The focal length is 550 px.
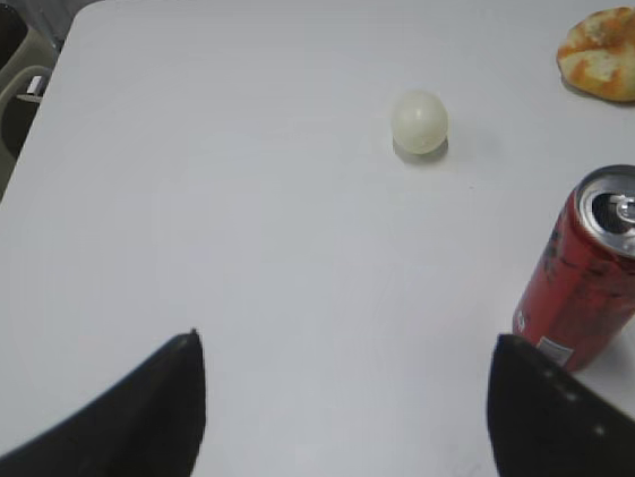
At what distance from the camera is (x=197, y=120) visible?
0.52 meters

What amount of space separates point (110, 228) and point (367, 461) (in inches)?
10.75

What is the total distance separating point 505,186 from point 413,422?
20.7 cm

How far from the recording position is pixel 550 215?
430 millimetres

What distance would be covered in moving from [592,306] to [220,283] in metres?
0.26

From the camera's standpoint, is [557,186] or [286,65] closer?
[557,186]

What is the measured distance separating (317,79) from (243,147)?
0.11 meters

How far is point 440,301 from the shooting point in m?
0.40

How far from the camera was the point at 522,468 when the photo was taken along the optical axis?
101 millimetres

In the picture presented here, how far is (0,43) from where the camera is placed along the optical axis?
1127 mm

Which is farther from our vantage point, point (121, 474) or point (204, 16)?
point (204, 16)

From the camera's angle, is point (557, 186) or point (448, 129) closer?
point (557, 186)

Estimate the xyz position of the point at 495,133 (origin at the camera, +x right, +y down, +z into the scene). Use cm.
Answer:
(15.6, -9.2, 48.2)

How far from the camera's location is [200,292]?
1.378ft

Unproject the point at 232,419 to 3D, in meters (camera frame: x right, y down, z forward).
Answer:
(-0.055, 0.117, 0.366)

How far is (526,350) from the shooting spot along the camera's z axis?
10.8 cm

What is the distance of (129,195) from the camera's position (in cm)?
47.9

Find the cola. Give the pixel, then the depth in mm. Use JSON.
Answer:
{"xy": [598, 267], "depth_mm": 259}
